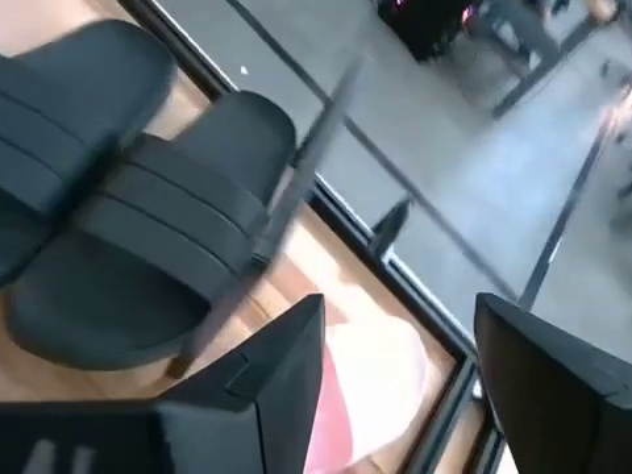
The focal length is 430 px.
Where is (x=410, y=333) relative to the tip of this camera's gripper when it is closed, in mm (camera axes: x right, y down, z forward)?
(65, 71, 282)

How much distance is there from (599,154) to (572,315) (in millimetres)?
2114

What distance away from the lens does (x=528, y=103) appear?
10.697 feet

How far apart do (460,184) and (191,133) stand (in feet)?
6.883

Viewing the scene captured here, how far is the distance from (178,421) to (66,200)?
257 millimetres

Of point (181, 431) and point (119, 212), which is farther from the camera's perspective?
point (119, 212)

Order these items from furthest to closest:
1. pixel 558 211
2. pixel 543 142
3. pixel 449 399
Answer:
pixel 543 142, pixel 558 211, pixel 449 399

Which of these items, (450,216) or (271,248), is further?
(450,216)

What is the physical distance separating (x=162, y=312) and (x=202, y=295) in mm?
24

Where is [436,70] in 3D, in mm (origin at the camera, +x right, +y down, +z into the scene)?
(815, -1123, 2804)

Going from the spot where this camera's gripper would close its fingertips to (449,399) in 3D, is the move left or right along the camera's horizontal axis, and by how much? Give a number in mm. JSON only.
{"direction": "right", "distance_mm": 102}

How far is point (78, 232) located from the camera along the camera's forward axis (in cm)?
26.0

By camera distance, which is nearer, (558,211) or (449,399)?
(449,399)

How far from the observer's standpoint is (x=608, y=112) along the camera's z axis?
4200 millimetres

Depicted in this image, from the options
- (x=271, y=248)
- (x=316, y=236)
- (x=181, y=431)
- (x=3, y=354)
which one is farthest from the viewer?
(x=316, y=236)

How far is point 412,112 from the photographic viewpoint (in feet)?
7.839

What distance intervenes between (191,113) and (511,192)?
2386 mm

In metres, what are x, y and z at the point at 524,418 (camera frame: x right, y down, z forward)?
(0.039, 0.034, 0.076)

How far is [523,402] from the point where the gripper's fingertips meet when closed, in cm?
3.7

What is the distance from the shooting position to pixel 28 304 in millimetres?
235

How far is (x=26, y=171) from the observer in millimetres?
247

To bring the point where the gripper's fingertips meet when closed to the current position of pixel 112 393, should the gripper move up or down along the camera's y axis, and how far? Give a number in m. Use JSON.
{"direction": "down", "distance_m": 0.083}

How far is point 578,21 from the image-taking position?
239.7 centimetres

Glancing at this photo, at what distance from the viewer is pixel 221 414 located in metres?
0.047

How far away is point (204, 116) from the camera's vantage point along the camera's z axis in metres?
0.357

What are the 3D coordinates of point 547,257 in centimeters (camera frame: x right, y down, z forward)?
(129.6, 11.5, 225.9)

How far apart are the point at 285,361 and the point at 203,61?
0.471 m
